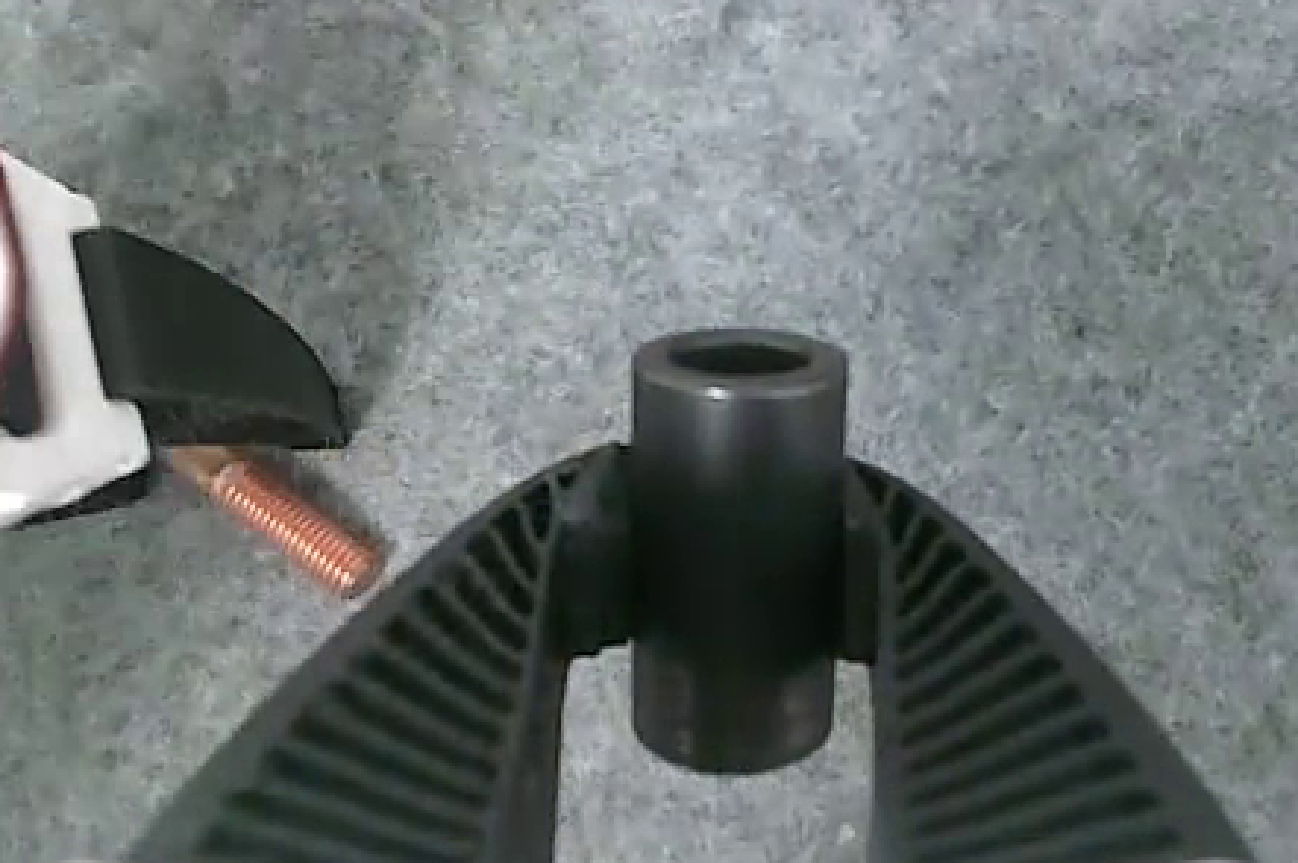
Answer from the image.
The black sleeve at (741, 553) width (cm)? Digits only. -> 1.9
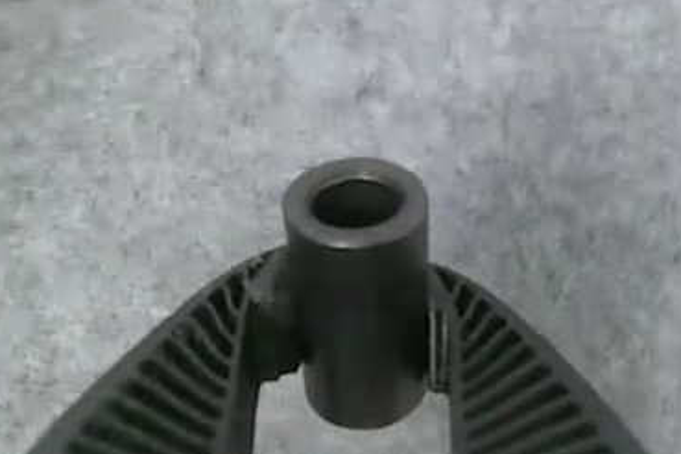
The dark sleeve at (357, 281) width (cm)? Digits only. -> 2.5
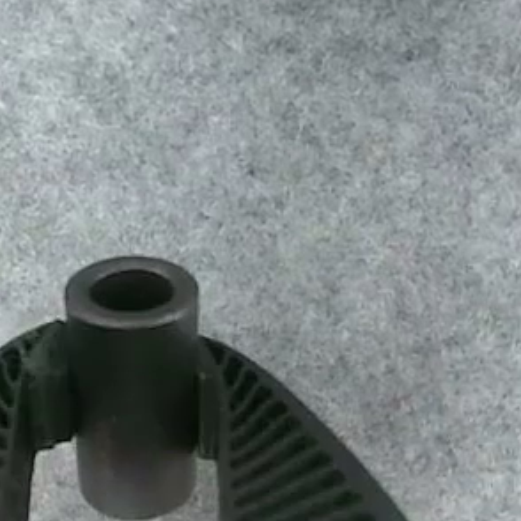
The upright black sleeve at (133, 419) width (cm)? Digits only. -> 1.9
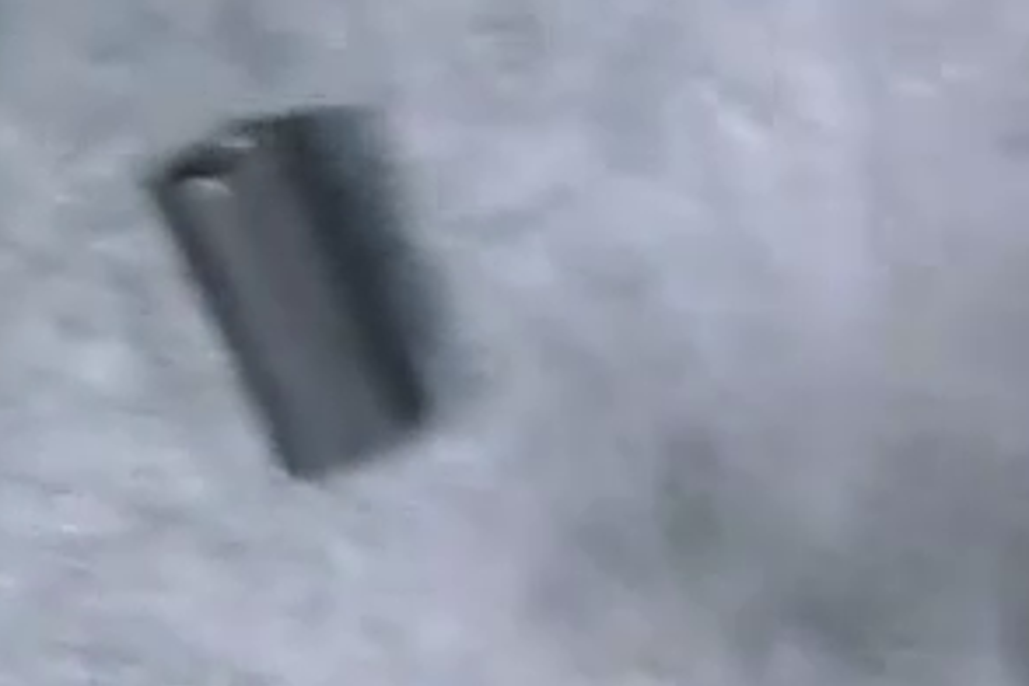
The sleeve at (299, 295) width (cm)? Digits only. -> 2.3
